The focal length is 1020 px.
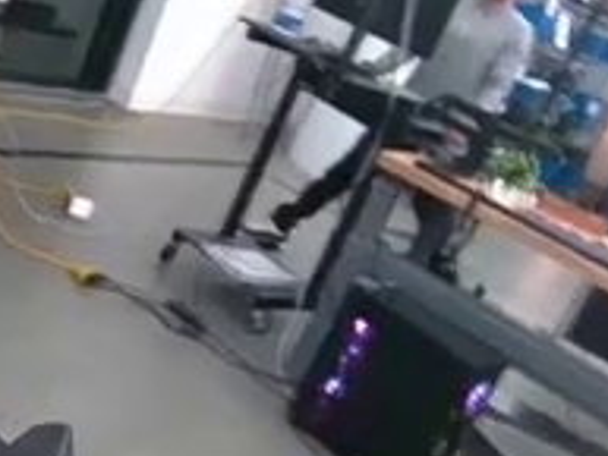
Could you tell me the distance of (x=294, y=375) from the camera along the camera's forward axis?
11.064 ft

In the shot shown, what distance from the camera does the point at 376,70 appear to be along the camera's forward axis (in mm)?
3528

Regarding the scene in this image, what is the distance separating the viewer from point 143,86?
5.781 metres

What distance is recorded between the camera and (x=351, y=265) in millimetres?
3342

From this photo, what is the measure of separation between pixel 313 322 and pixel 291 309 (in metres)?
0.472

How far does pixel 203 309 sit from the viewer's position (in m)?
3.659

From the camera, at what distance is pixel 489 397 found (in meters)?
2.988

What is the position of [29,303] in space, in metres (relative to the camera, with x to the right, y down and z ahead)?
(-0.857, 0.236, 3.099)

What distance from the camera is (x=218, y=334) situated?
353.9 cm

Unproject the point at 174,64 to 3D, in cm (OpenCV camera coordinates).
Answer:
(-75.5, -93.1, 586.2)

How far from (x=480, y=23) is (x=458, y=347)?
1.334m

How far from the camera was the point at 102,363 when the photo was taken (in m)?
2.942

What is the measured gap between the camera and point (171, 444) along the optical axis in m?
2.702

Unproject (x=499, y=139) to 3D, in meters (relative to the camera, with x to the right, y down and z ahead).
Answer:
(0.631, -0.286, 3.495)

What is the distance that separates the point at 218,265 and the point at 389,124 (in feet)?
2.653
